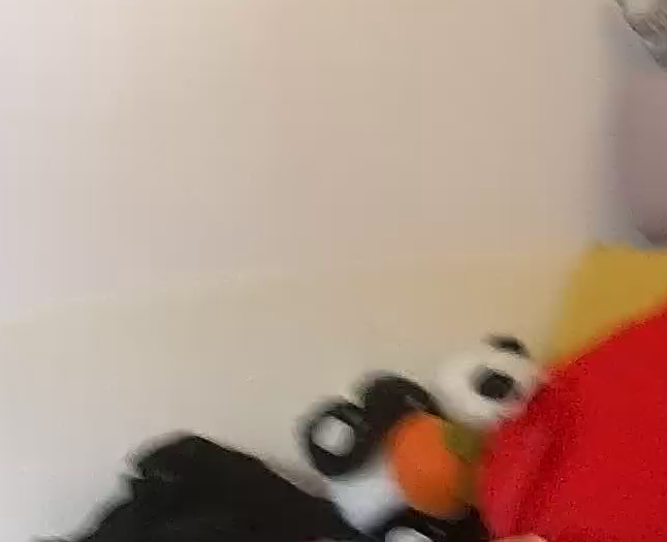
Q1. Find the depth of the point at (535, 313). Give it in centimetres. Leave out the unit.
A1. 87.7

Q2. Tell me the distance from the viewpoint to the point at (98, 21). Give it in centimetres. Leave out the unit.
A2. 73.6

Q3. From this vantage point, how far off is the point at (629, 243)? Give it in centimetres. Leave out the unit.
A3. 91.5

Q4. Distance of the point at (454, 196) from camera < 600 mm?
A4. Nope.

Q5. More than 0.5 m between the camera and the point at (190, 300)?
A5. Yep.

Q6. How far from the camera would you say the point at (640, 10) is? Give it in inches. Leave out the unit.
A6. 32.8

